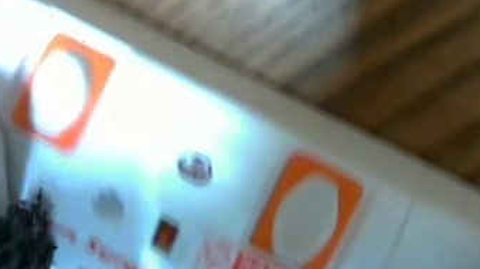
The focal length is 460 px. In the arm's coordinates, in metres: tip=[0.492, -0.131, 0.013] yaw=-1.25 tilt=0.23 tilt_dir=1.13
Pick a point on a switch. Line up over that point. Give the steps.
Switch: at (307, 215)
Spot straight below the gripper: (280, 237)
Offset right in the picture ≈ 0.006 m
Offset up in the picture ≈ 0.009 m
Picture right, in the arm's axes = (cos(yaw), sin(yaw)) = (cos(-1.25), sin(-1.25)) = (0.315, -0.949)
Picture up, in the arm's axes = (-sin(yaw), cos(yaw)) = (0.949, 0.315)
Move = offset right * picture right + offset up * picture up = 0.006 * (0.315, -0.949) + 0.009 * (0.949, 0.315) = (0.010, -0.003) m
Target = tip + move = (0.492, -0.131) + (0.010, -0.003) = (0.502, -0.134) m
Length of the move = sqrt(0.010^2 + (-0.003)^2) = 0.010 m
Lined up already (within 0.02 m)? 0.010 < 0.02, so yes
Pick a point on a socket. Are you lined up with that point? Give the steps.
Socket: at (159, 135)
Spot straight below the gripper: (280, 237)
Offset right in the picture ≈ -0.022 m
Offset up in the picture ≈ 0.023 m
Picture right, in the arm's axes = (cos(yaw), sin(yaw)) = (cos(-1.25), sin(-1.25)) = (0.315, -0.949)
Picture up, in the arm's axes = (-sin(yaw), cos(yaw)) = (0.949, 0.315)
Move = offset right * picture right + offset up * picture up = -0.022 * (0.315, -0.949) + 0.023 * (0.949, 0.315) = (0.015, 0.028) m
Target = tip + move = (0.492, -0.131) + (0.015, 0.028) = (0.507, -0.103) m
Length of the move = sqrt(0.015^2 + 0.028^2) = 0.032 m
Lined up (within 0.02 m)? 0.032 >= 0.02, so no
